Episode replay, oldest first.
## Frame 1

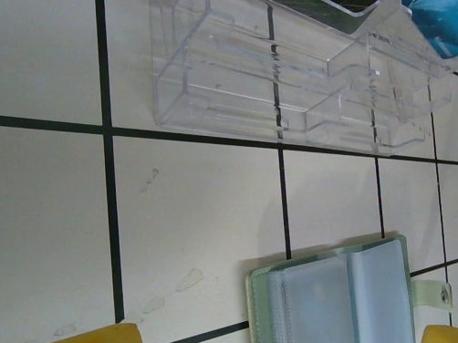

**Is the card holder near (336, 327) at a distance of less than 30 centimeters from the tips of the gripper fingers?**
yes

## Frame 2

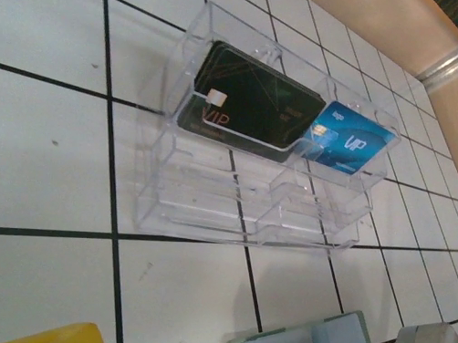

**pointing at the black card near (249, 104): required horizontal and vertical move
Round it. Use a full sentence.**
Lining up the fingers on the black card near (249, 104) means moving them 2 centimeters left and 3 centimeters up.

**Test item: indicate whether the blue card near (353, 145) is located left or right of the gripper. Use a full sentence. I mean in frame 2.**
With the gripper as reference, the blue card near (353, 145) sits to the right.

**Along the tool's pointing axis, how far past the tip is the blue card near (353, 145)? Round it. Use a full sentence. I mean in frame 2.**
Depth-wise, along the approach, the blue card near (353, 145) lies in front of the fingers by 23 centimeters.

